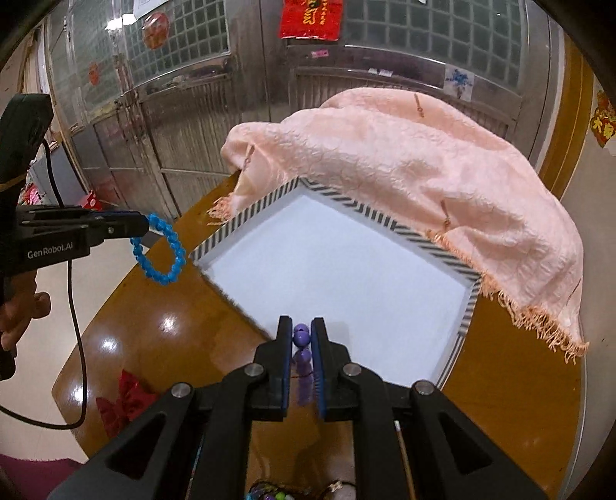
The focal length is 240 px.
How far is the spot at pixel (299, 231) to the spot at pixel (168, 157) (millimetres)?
Somewhere around 1036 millimetres.
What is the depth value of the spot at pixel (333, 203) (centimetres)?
Roughly 36.4 centimetres from the viewpoint.
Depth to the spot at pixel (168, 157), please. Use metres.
Depth: 0.983 metres.
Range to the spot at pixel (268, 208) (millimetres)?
Looks like 386 millimetres.
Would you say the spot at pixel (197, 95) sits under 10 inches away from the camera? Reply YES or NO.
NO
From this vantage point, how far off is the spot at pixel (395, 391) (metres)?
Roughly 0.065 metres.
